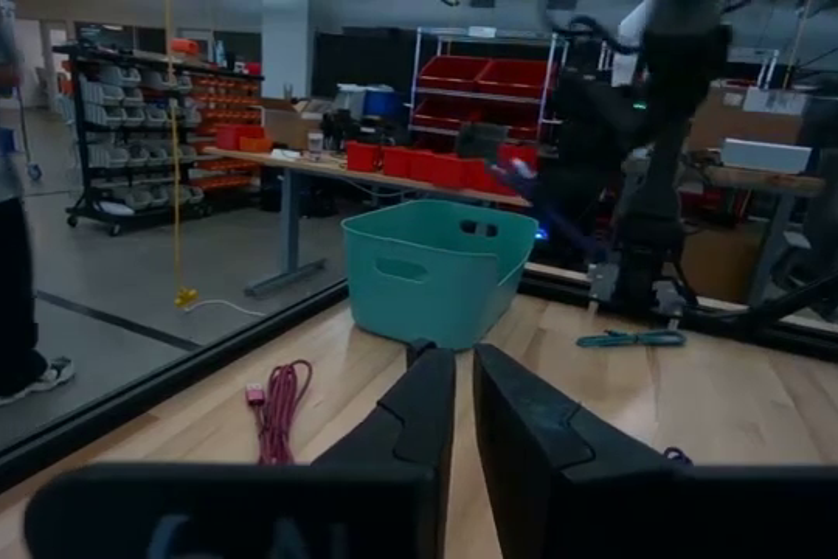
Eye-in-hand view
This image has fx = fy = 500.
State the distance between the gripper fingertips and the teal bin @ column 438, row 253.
15.5 inches

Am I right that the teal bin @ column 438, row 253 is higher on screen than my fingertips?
yes

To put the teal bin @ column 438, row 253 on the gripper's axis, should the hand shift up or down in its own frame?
down

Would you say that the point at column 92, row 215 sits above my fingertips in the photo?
yes

